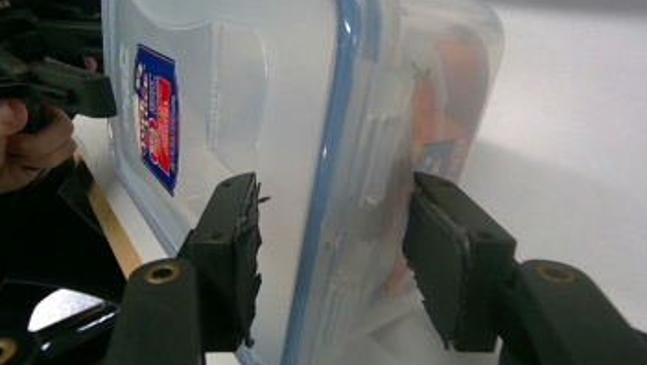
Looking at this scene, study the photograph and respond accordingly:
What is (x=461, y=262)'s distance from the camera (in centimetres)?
7.3

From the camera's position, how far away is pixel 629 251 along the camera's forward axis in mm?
132

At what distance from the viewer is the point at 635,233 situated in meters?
0.133

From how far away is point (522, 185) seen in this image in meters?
0.157

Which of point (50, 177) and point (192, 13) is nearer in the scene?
point (192, 13)

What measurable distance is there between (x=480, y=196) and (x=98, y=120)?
1.253 feet

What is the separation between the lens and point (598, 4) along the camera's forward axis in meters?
0.168

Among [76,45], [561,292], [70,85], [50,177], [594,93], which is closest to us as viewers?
[561,292]

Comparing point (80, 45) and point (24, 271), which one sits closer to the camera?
point (80, 45)

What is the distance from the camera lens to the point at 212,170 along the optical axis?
0.551 ft

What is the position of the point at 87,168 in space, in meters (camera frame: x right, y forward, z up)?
(-0.228, 0.371, 0.013)

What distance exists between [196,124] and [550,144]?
14.3cm

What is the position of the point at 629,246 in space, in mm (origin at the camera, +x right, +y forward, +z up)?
(96, 132, -20)

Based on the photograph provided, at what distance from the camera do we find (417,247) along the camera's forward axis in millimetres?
92

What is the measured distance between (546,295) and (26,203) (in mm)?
431

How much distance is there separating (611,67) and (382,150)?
0.122 metres

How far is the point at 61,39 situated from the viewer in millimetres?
243

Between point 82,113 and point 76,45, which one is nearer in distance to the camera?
point 82,113

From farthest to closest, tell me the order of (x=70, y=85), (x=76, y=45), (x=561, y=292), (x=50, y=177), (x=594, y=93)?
(x=50, y=177) > (x=76, y=45) > (x=70, y=85) > (x=594, y=93) > (x=561, y=292)

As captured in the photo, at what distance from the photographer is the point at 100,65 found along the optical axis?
28.0cm

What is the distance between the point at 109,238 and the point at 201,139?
0.622 feet

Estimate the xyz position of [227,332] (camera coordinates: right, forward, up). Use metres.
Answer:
(-0.018, 0.074, -0.028)

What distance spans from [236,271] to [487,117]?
0.463ft
